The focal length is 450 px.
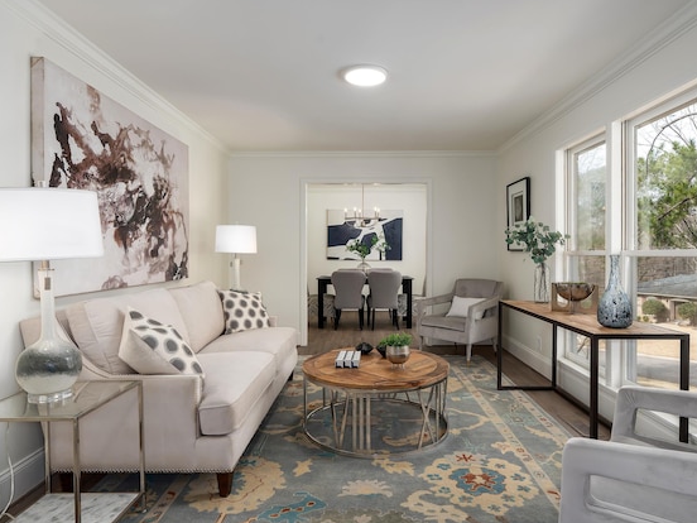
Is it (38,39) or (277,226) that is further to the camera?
(277,226)

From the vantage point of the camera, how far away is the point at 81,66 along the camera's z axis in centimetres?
263

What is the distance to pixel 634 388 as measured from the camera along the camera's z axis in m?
1.75

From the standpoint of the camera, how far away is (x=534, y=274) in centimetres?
410

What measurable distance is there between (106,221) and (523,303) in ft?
10.2

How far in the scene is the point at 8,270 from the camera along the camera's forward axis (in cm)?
209

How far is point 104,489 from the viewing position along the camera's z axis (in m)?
2.21

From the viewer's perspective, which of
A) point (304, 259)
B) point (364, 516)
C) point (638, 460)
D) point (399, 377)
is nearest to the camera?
point (638, 460)

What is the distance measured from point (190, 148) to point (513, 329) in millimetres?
3860

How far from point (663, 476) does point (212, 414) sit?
175 cm

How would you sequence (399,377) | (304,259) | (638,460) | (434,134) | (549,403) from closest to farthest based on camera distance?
(638,460), (399,377), (549,403), (434,134), (304,259)

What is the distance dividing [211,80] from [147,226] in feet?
3.83

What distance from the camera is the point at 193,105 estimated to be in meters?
3.70

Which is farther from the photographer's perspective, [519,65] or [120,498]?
[519,65]

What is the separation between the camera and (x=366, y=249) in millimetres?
8047

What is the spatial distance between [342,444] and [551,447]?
1.22 metres

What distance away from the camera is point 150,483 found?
226 cm

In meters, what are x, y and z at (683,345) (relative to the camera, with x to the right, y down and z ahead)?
(1.67, 0.42, 2.18)

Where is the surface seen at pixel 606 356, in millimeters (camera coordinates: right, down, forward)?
(1793, 660, 3057)

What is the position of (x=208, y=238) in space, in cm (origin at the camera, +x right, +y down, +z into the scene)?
(-147, -25, 476)

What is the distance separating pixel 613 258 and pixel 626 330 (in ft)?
1.51

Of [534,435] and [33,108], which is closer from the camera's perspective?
[33,108]

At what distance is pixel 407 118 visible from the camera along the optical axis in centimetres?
399
